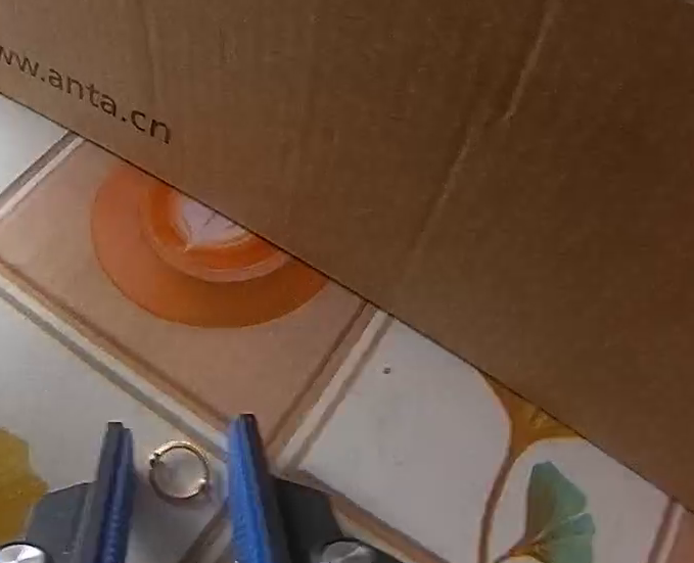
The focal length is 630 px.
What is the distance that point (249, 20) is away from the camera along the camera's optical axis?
0.339 ft

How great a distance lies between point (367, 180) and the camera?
12.2 centimetres

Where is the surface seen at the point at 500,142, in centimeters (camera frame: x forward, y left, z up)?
(9.9, -2.6, 2.2)

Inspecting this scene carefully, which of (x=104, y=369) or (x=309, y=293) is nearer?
(x=104, y=369)

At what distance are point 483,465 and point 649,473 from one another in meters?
0.047

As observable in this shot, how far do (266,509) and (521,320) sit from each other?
6.7cm

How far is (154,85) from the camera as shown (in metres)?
0.130

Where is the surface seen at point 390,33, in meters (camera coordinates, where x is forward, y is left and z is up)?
(0.093, -0.008, 0.038)

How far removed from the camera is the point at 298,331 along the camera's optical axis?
15.1cm

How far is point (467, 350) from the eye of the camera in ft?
0.491

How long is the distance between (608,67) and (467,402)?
92 mm

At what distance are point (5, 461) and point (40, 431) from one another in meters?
0.011

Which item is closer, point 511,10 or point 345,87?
point 511,10

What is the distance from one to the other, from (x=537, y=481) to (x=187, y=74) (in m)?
0.122

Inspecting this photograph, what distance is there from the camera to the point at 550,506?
0.141 metres

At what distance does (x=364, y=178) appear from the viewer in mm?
122

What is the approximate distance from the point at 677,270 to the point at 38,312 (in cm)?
13.8

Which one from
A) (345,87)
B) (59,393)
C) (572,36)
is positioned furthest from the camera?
(59,393)

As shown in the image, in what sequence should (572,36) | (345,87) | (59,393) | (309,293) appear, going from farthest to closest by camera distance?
(309,293) > (59,393) > (345,87) > (572,36)

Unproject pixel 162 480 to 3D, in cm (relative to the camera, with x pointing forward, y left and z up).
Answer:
(12.6, 3.8, -4.3)

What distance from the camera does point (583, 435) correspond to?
14.9 cm

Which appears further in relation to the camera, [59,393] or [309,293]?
[309,293]

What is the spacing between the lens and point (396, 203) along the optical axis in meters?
0.123
